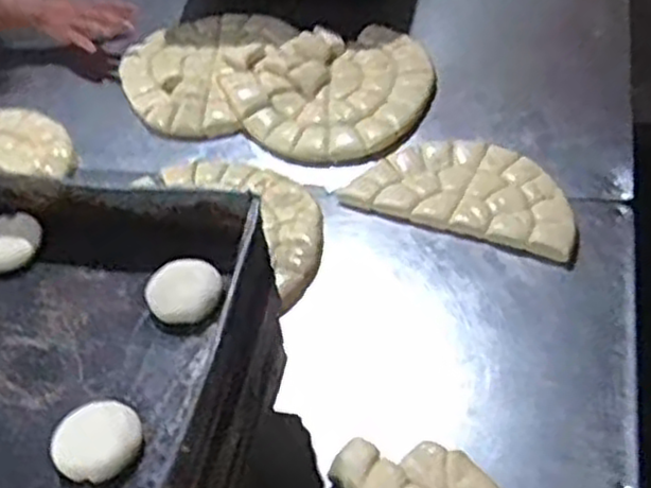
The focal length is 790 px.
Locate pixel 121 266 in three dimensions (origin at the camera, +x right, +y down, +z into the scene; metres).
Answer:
(-0.191, 0.023, 0.756)

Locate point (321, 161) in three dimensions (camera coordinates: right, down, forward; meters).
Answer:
(-0.003, -0.115, 1.137)

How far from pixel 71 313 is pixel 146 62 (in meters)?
0.668

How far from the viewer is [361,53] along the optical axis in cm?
126.0

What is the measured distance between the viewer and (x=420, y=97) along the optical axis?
3.714 ft

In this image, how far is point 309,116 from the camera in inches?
46.13

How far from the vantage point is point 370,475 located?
77.4 cm

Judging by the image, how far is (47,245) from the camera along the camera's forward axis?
2.573 ft

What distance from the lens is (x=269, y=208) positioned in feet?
3.424

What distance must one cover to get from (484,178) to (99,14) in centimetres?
66.7

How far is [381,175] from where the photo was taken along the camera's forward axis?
1072mm

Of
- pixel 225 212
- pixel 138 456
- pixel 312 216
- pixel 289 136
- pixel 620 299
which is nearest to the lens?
pixel 138 456

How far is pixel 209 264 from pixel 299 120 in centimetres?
49.5

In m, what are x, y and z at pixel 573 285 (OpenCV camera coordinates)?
(0.294, 0.050, 0.914)

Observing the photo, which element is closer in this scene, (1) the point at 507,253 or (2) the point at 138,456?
(2) the point at 138,456

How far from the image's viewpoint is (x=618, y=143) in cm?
108.9

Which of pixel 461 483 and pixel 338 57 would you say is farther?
pixel 338 57

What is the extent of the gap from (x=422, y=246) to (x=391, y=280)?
0.190ft

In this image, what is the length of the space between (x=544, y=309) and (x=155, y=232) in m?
0.448

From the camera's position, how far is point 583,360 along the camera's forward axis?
0.847m

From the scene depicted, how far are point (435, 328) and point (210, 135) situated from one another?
0.481 metres

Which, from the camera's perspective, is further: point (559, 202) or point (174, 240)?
point (559, 202)

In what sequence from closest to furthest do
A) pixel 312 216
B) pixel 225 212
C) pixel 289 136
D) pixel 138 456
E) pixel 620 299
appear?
pixel 138 456 → pixel 225 212 → pixel 620 299 → pixel 312 216 → pixel 289 136
